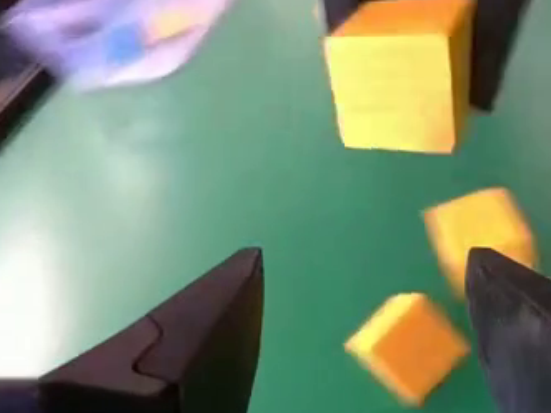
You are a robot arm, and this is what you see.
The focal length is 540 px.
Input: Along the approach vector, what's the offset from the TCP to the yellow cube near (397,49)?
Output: Looks like 4.1 centimetres.
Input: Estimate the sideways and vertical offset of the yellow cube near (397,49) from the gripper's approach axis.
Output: Go 0.8 centimetres right and 4.1 centimetres up.
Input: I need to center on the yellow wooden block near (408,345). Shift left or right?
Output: Going by the photo, right.
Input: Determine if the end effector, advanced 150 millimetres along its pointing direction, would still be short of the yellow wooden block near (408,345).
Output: no
